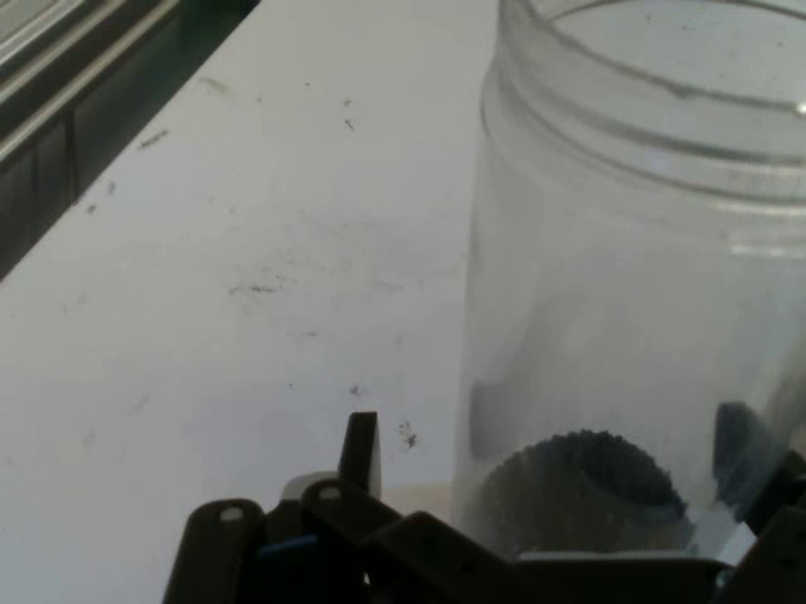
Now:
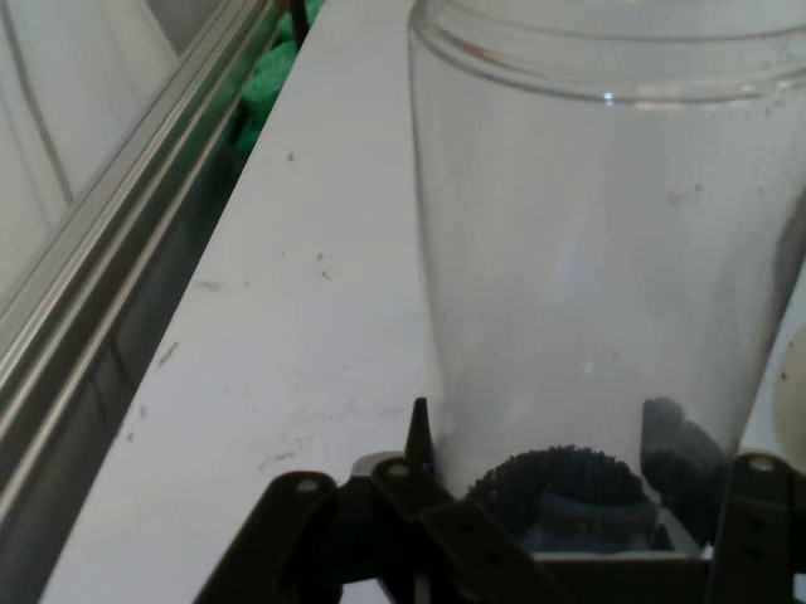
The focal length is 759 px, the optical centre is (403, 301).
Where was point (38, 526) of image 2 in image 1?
out of view
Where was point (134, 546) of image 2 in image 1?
[69, 325]
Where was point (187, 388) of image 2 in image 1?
[166, 184]
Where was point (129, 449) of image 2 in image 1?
[85, 225]
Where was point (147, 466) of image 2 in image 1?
[103, 249]
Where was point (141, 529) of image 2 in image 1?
[82, 310]
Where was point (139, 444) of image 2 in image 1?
[98, 223]
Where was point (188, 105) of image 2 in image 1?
out of view
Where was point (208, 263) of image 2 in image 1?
[218, 63]
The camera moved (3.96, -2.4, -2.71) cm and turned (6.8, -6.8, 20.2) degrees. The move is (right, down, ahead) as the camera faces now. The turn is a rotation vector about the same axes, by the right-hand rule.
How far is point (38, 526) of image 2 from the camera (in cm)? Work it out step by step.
Match in image 1: out of view, so can't triangulate
Depth by eye: about 54.9 cm
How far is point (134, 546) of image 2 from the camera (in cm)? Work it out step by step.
Match in image 1: (69, 325)
Lens distortion: small
Without the rotation = (69, 325) rotated by (-6.8, 6.8, -20.2) degrees = (208, 508)
Disparity in x = 208 - 134 = 74 px
Pixels from centre = 208 - 403 = -195 px
Depth = (focal length * move right - pixels from centre * move ahead) / disparity = (759 * 3.96 - (-195) * (-2.71)) / 74 = (3005.64 - 528.45) / 74 = 2477.19 / 74 = 33.5 cm
